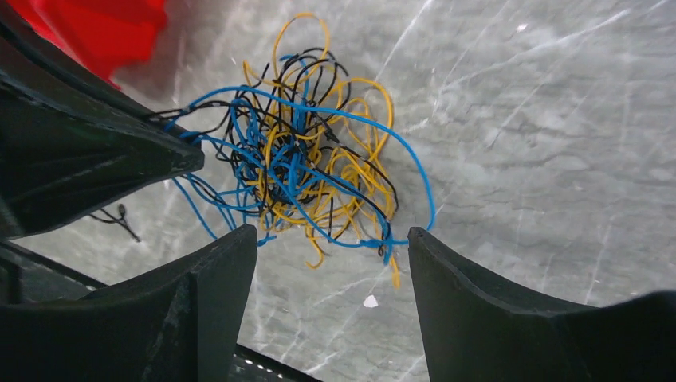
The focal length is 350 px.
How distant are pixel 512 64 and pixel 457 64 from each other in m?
0.028

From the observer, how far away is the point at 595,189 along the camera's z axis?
0.180 m

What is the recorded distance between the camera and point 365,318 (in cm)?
23.0

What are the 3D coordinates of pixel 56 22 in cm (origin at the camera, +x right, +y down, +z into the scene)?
(-15.2, -8.8, 18.0)

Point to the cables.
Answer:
(311,159)

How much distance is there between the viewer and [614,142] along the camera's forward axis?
0.573 ft

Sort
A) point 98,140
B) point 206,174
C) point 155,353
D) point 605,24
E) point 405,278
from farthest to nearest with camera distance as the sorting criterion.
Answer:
point 206,174
point 405,278
point 605,24
point 98,140
point 155,353

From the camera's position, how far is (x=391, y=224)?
0.215m

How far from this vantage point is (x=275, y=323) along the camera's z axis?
252 mm

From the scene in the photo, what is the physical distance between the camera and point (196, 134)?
0.171 meters

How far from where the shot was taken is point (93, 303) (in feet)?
0.198

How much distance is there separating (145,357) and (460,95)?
0.605ft

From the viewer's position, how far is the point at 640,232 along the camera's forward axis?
0.177m

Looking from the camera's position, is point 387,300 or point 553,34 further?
point 387,300

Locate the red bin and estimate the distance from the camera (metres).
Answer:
[104, 24], 0.203 metres

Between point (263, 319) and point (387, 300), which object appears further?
point (263, 319)

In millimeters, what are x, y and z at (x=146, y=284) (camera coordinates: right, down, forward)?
(-47, 23, 81)

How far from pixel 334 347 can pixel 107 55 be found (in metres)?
0.243

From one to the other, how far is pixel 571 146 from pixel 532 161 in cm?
2.0
